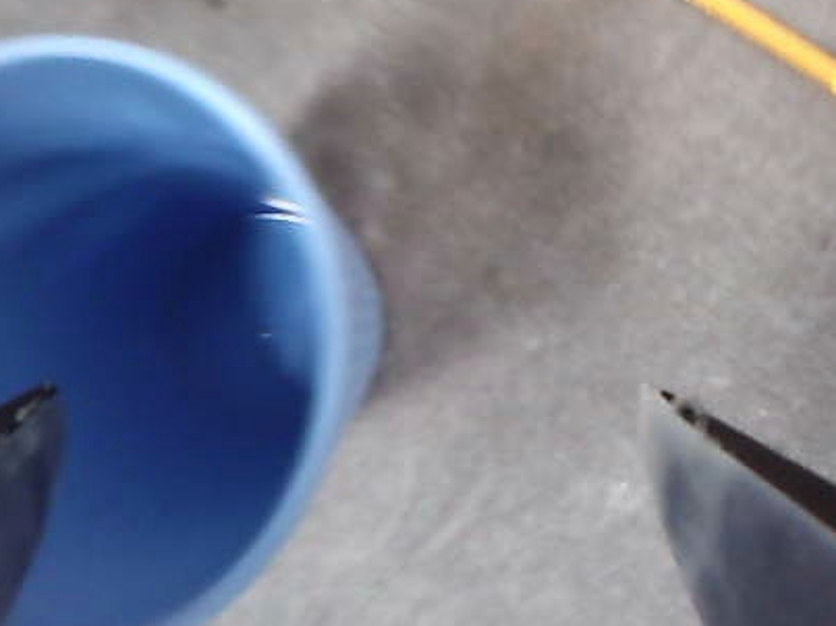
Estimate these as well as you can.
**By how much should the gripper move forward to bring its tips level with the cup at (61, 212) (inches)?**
Roughly 1.9 in.

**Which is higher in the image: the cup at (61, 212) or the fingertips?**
The cup at (61, 212).

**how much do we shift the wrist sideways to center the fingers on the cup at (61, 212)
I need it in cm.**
5.7 cm left.

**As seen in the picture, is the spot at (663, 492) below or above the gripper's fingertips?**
Below.

